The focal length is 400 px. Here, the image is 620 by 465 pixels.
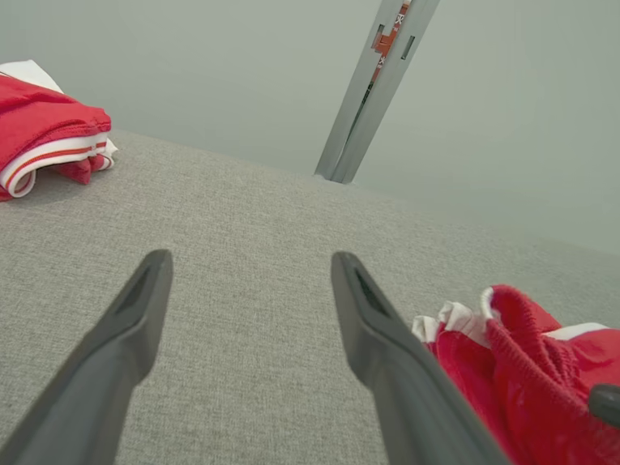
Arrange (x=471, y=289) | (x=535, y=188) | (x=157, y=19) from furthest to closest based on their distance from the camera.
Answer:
(x=535, y=188) → (x=157, y=19) → (x=471, y=289)

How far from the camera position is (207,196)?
0.313m

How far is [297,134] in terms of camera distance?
0.703 m

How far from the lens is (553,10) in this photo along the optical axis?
64.0 cm

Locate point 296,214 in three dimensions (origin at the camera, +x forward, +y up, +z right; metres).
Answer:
(0.336, 0.016, -0.012)

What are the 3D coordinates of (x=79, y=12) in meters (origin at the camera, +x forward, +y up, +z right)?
(0.547, 0.337, -0.346)

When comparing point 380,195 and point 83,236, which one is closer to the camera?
point 83,236

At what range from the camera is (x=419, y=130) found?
726mm

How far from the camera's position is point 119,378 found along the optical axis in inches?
2.64

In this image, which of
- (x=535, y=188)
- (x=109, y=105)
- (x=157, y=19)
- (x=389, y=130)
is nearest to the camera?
(x=157, y=19)

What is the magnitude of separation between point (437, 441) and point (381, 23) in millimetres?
662

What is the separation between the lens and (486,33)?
649 millimetres

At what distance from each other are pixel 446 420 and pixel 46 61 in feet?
2.447

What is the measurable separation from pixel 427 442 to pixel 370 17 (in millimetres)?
656

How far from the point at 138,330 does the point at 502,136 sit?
79.0cm

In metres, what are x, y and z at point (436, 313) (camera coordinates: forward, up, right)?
(0.289, -0.055, 0.085)

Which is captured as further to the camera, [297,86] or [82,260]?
[297,86]

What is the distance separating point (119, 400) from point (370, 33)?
0.664m

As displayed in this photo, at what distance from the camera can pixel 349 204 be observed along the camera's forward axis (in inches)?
15.63

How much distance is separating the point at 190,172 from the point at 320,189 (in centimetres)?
13.5

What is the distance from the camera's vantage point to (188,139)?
680 mm

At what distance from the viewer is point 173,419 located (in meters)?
0.164

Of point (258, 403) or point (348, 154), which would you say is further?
point (348, 154)
